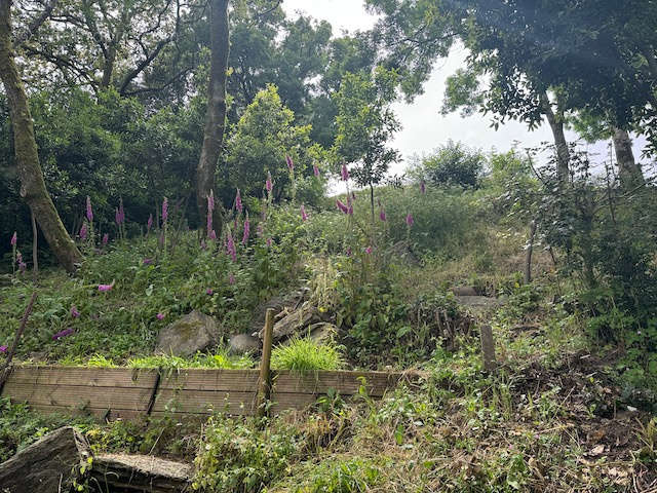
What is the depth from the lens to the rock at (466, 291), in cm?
508.6
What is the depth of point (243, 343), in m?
4.328
